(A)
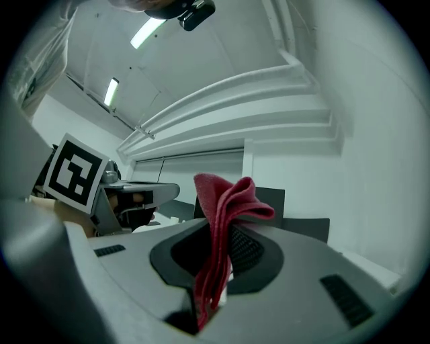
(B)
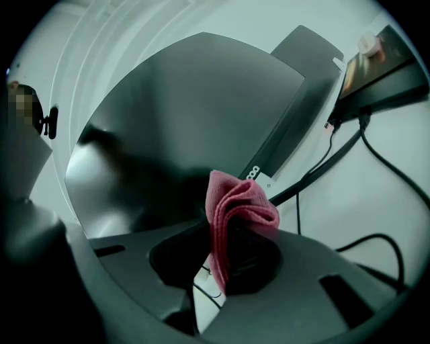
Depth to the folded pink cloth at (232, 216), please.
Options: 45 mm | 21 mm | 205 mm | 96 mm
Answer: 96 mm
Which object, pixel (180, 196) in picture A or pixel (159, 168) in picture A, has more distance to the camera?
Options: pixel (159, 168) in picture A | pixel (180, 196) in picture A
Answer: pixel (159, 168) in picture A
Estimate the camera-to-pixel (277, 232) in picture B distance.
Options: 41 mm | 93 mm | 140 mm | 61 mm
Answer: 61 mm
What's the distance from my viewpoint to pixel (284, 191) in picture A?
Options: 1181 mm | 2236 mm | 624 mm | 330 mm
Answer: 624 mm
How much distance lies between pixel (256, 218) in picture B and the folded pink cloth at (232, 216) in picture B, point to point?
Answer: 25 mm
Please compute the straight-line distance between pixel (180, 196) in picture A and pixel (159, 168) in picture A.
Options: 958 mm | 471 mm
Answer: 958 mm
